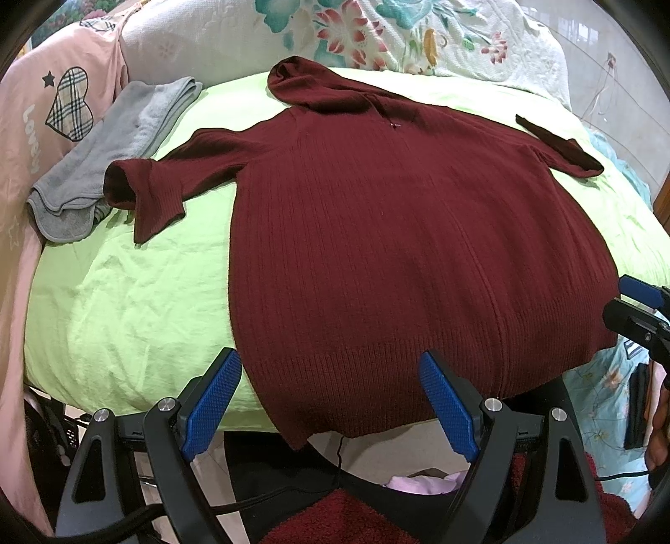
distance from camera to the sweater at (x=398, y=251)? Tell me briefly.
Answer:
The range from the camera to the sweater at (x=398, y=251) is 7.3 in.
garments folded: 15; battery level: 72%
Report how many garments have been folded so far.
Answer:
15 garments have been folded so far.
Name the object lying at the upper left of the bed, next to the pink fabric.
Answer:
A folded grey cloth
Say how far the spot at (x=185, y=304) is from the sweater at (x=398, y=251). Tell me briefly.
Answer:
The estimated distance from the sweater at (x=398, y=251) to the spot at (x=185, y=304) is 6.4 in.
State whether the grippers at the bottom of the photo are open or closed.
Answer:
Open
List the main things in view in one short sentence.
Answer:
A dark red knitted garment, a folded grey cloth, a light green sheet, a floral pillow, pink fabric with a heart on it and black grippers with blue pads are in view.
